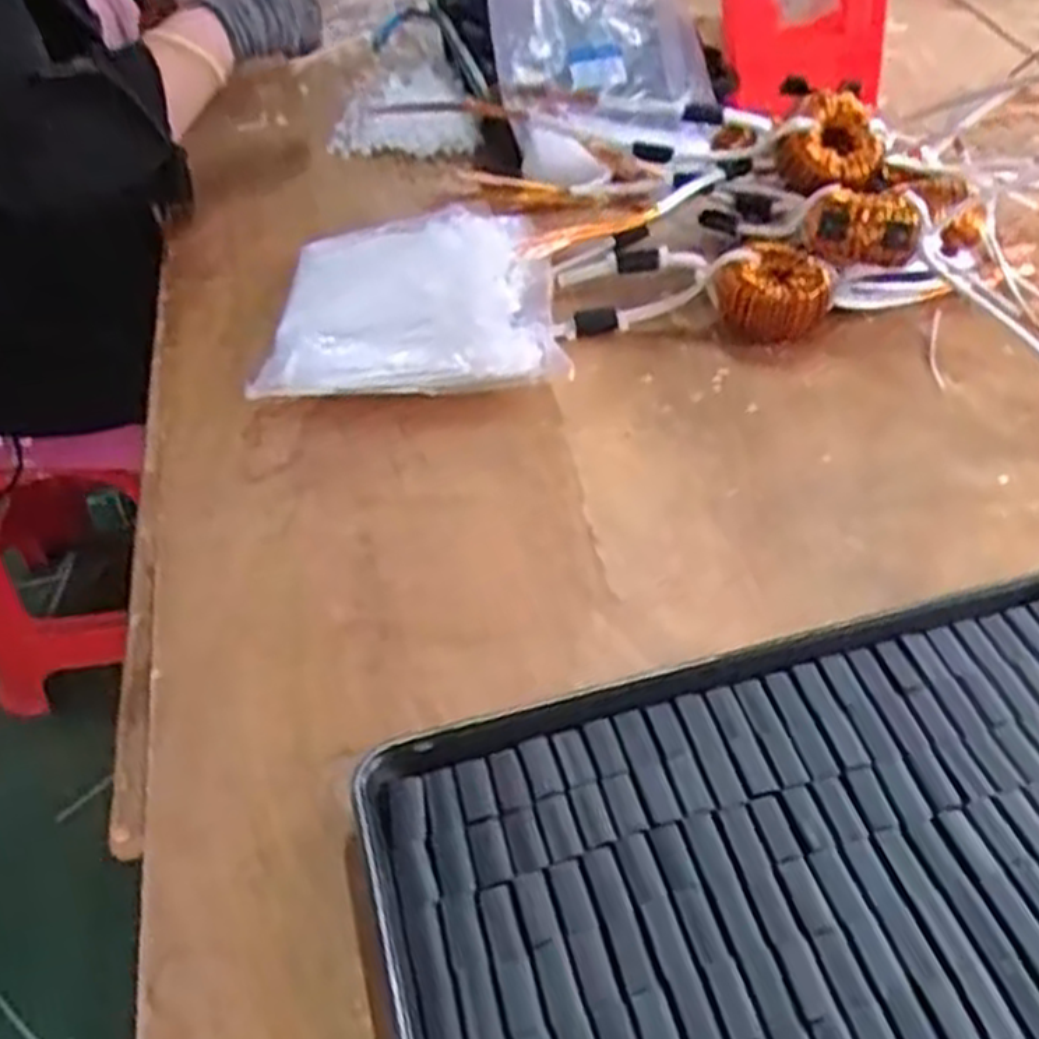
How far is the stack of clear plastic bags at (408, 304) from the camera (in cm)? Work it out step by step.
Opposite edges: (246, 390), (568, 355)
Physical size ~ 23.9 cm
Size in the image = sqrt((568 - 246)**2 + (390 - 355)**2) = 324 px
Focal length ~ 1080 px
Depth = focal length * physical size / size in the image = 1080 * 23.9 / 324 = 79.7 cm
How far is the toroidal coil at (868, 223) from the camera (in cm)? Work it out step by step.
Opposite edges: (803, 223), (920, 231)
Physical size ~ 8.3 cm
Size in the image = sqrt((920 - 803)**2 + (231 - 223)**2) = 117 px
Depth = focal length * physical size / size in the image = 1080 * 8.3 / 117 = 76.6 cm
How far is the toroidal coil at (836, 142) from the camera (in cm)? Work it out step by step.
Opposite edges: (773, 151), (885, 151)
Physical size ~ 8.5 cm
Size in the image = 885 - 773 = 112 px
Depth = focal length * physical size / size in the image = 1080 * 8.5 / 112 = 82.0 cm
